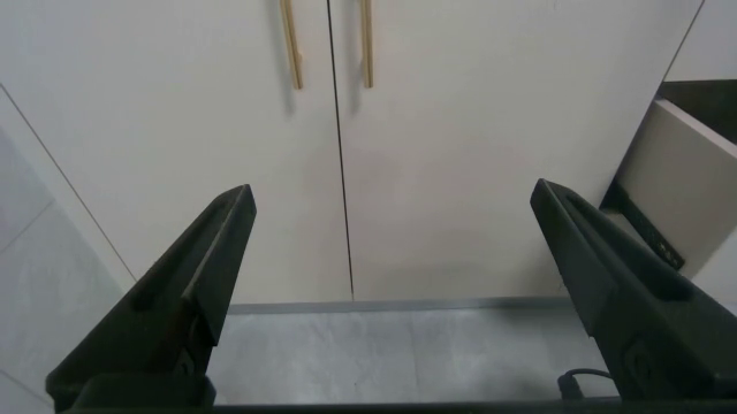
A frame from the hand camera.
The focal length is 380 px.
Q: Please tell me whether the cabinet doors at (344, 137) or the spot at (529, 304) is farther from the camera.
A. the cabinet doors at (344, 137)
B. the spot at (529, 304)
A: B.
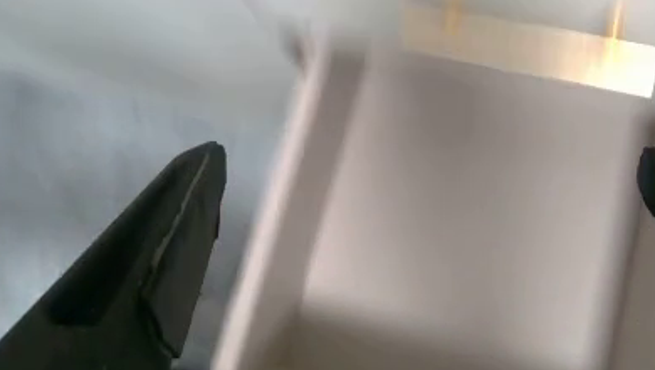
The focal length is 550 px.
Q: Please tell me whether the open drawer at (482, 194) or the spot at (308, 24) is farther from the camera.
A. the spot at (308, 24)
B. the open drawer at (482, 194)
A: B.
